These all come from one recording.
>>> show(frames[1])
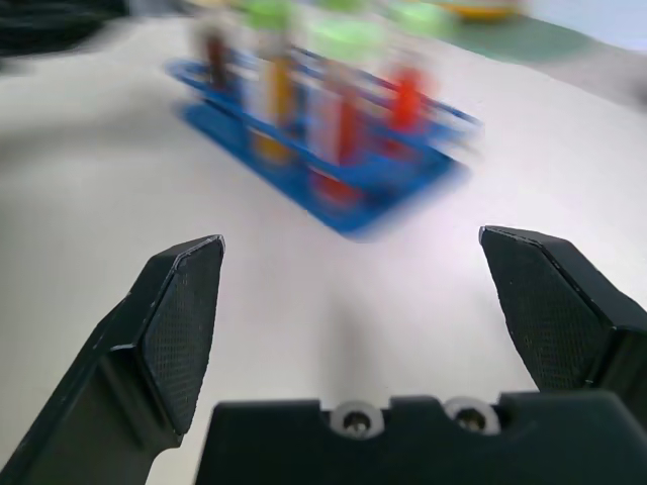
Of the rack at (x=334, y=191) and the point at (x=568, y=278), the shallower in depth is the point at (x=568, y=278).
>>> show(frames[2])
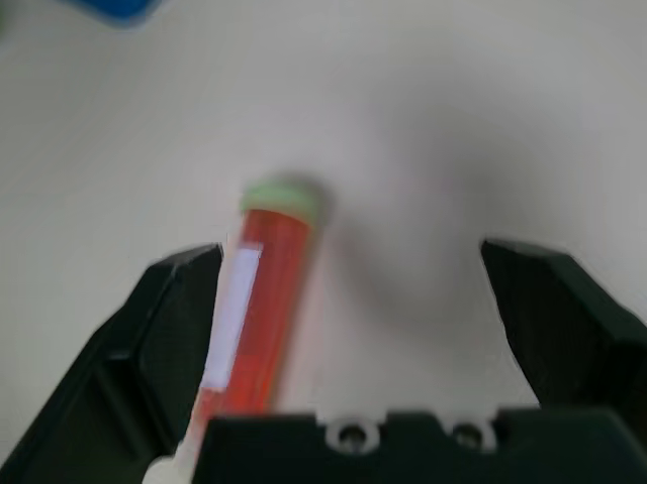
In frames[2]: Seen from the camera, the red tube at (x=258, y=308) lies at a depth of 17 centimetres.
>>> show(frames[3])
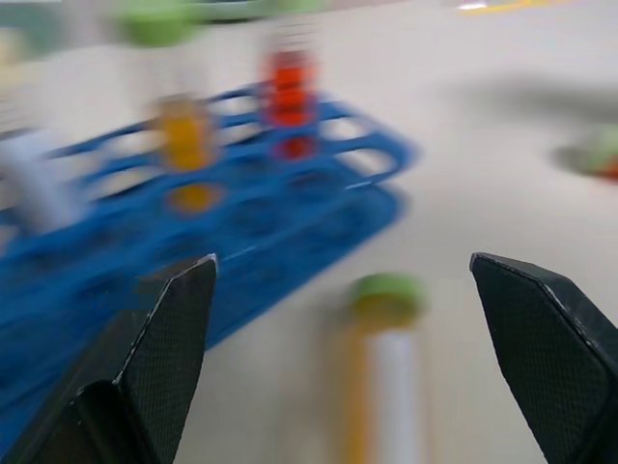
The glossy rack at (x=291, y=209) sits 19 centimetres from the camera.
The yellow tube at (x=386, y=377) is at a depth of 15 centimetres.
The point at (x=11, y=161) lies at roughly 15 centimetres from the camera.
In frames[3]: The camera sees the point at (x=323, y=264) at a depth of 21 centimetres.
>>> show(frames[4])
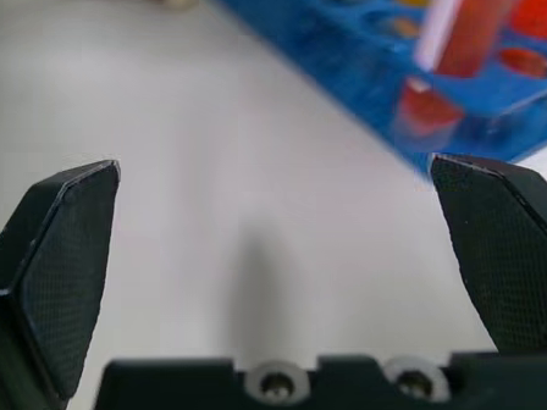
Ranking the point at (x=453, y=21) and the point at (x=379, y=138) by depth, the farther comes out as the point at (x=379, y=138).
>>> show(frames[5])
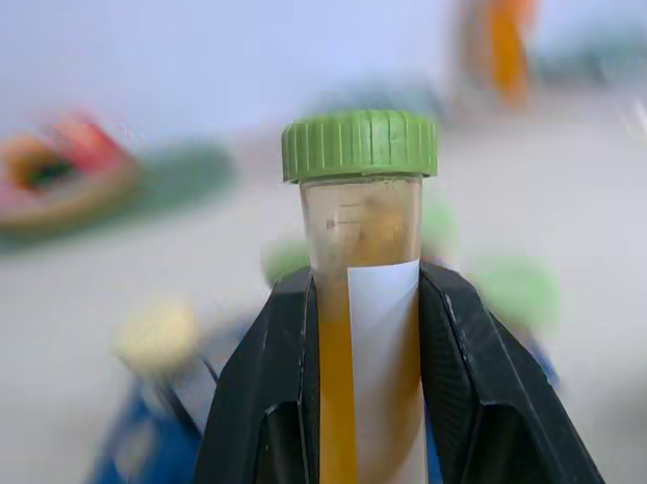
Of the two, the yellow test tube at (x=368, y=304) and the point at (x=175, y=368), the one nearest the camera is the yellow test tube at (x=368, y=304).
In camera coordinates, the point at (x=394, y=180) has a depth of 8 centimetres.
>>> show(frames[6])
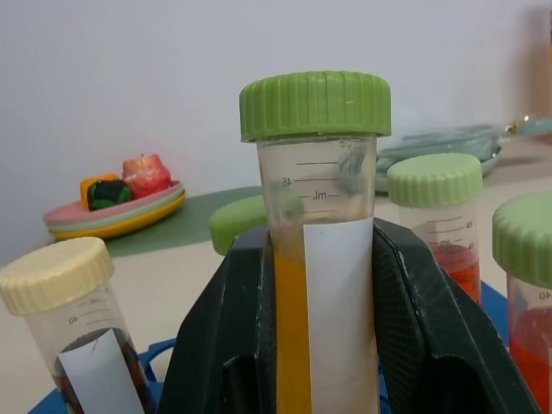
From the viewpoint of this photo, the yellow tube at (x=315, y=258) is 8 centimetres away.
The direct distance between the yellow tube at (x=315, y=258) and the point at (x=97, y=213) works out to 52 centimetres.
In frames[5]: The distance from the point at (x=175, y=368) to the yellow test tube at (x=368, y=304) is 14 centimetres.
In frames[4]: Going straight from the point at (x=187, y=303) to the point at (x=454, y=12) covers 15 centimetres.
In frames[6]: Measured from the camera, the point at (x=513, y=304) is 10 centimetres away.
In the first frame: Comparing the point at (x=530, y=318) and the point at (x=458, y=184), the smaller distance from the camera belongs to the point at (x=530, y=318).
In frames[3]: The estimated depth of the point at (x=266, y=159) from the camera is 22 centimetres.
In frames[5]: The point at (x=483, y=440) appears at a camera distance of 6 centimetres.
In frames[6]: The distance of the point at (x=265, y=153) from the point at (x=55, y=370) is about 12 centimetres.
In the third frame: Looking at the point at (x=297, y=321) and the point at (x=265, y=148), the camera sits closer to the point at (x=297, y=321).
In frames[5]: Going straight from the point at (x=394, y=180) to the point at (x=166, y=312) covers 14 centimetres.
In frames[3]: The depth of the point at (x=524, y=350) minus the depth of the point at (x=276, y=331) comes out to -11 centimetres.
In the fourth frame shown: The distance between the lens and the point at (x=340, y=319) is 17 centimetres.
